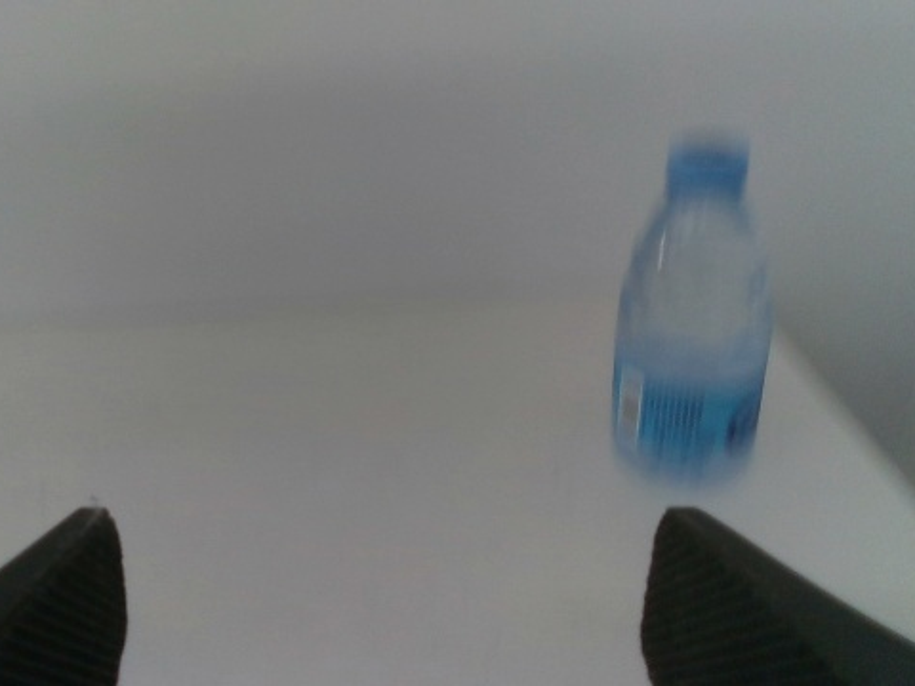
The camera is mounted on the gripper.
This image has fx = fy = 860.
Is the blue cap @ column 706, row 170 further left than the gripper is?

Nope

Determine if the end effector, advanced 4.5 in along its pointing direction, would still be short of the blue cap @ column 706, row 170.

Yep

